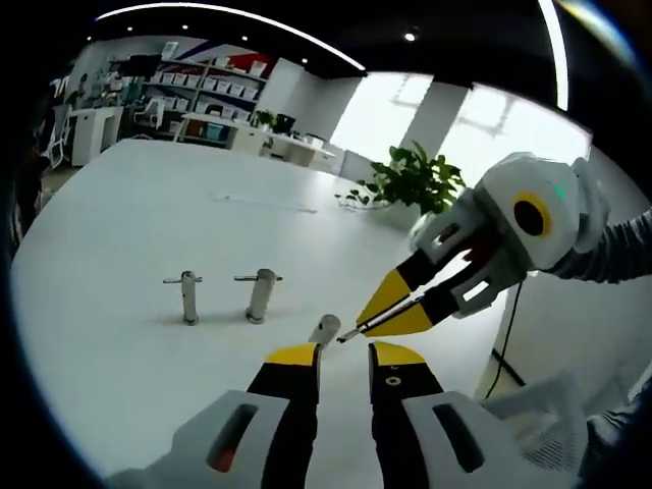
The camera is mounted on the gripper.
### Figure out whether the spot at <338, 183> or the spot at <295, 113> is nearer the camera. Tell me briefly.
It looks like the spot at <338, 183> is nearer.

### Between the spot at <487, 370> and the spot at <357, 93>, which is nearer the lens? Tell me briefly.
Should be the spot at <487, 370>.

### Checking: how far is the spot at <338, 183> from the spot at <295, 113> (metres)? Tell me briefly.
It comes to 4.76 metres.

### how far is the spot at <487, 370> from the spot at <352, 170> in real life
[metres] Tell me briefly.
I get 2.11 metres.

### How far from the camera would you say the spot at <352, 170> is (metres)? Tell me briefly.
Maybe 1.66 metres.

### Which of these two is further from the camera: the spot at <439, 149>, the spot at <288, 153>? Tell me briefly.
The more distant is the spot at <288, 153>.

